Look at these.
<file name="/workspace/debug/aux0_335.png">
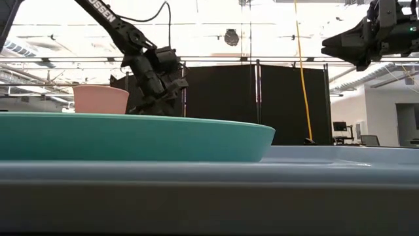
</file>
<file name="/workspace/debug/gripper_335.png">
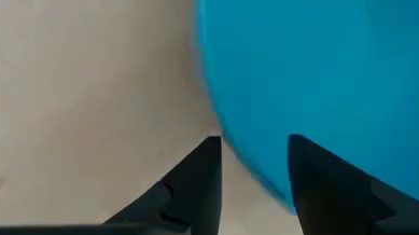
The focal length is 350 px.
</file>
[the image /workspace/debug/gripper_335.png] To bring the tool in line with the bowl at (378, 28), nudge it right.
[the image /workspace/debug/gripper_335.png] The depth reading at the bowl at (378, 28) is 18.3 cm.
